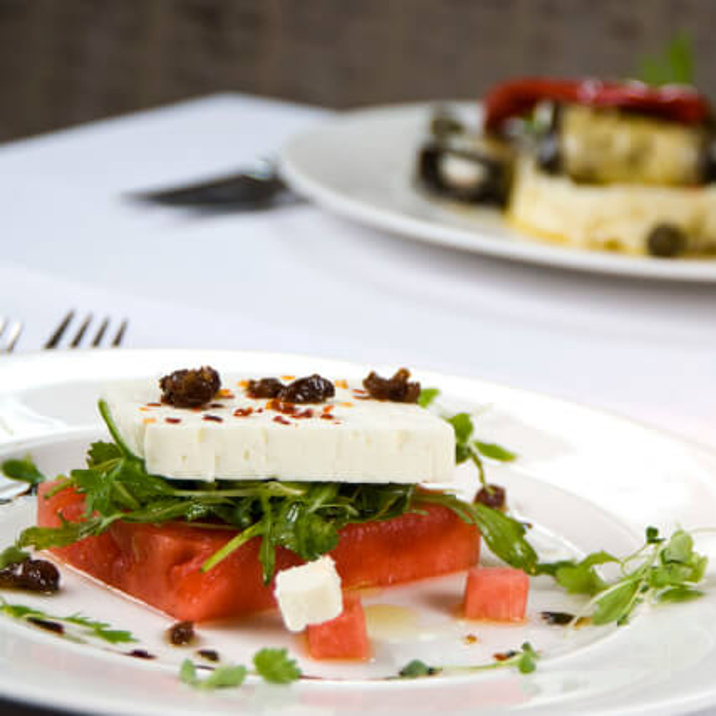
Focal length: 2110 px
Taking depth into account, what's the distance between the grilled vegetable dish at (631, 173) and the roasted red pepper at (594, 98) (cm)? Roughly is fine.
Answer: approximately 6 centimeters
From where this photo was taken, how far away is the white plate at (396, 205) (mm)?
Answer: approximately 893 millimeters
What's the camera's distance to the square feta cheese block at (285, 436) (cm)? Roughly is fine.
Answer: approximately 52 centimeters
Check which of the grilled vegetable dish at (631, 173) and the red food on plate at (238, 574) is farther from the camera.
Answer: the grilled vegetable dish
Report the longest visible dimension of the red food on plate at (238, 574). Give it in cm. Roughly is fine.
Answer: approximately 10 centimeters
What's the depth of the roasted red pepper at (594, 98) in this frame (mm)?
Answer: approximately 929 millimeters
